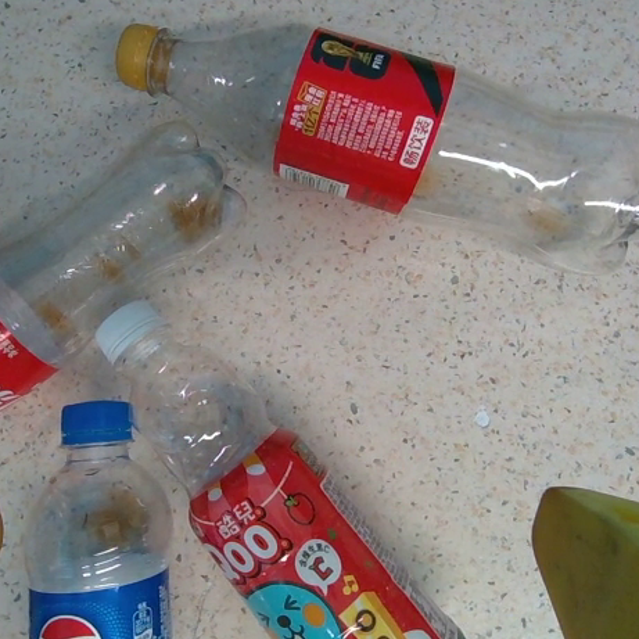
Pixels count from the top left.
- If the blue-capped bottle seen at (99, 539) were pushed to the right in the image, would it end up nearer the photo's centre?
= yes
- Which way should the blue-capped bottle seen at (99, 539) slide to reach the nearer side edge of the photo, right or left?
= left
